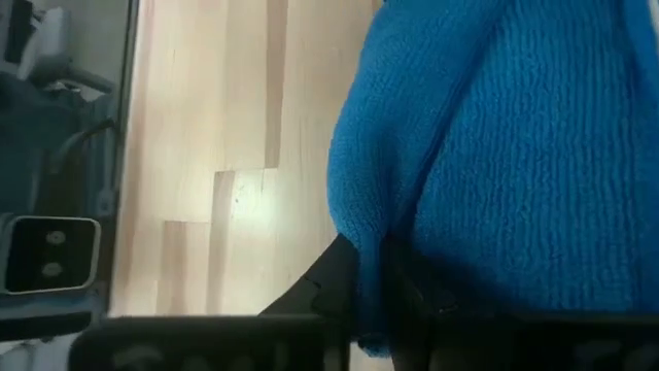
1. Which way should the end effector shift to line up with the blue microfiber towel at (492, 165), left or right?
right
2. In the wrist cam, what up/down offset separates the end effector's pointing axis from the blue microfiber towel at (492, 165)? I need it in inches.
up by 1.1 inches
